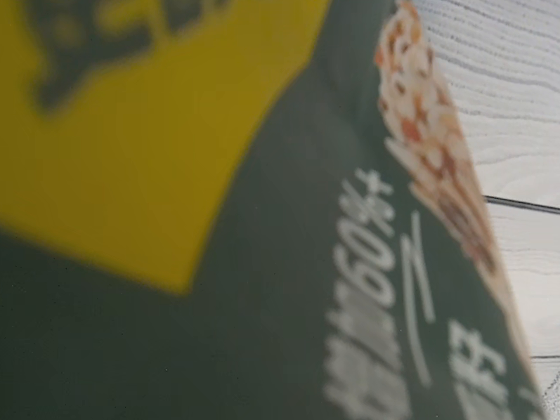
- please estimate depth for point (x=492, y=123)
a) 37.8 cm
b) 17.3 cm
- a
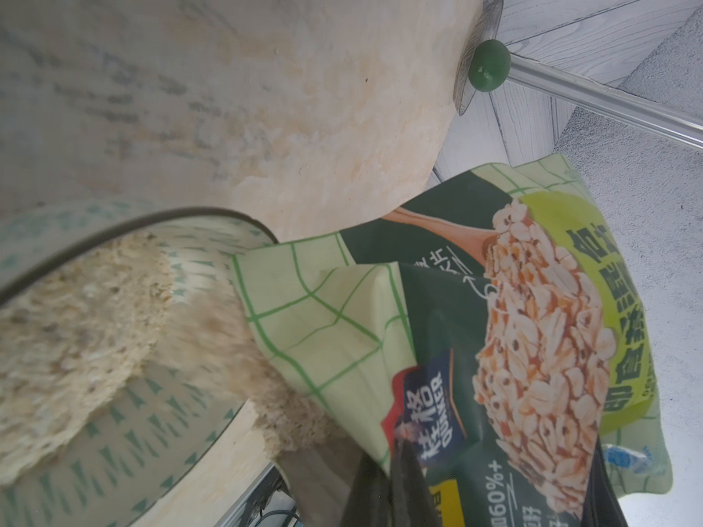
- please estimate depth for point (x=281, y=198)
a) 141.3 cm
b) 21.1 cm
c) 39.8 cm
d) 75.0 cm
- b
